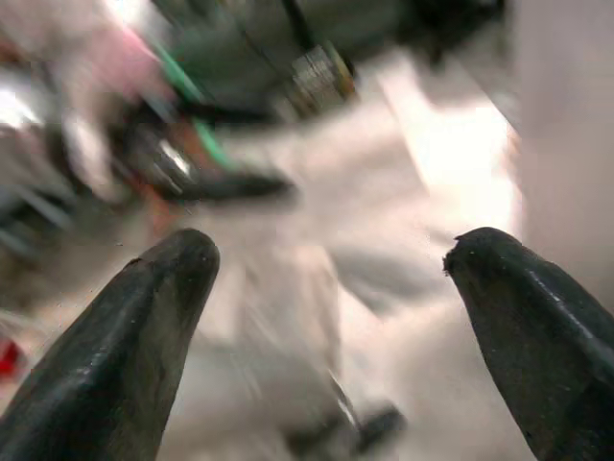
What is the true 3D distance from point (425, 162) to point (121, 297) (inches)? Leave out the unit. 42.3
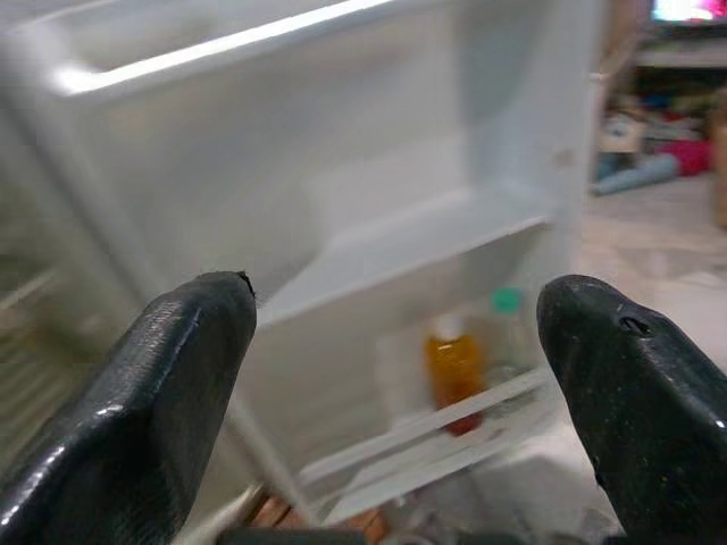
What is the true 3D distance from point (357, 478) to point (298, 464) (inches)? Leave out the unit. 2.9
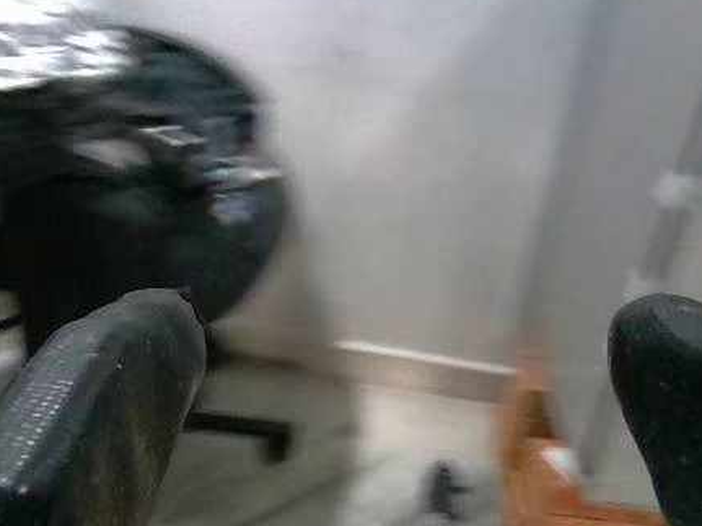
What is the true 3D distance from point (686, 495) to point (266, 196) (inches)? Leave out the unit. 35.7
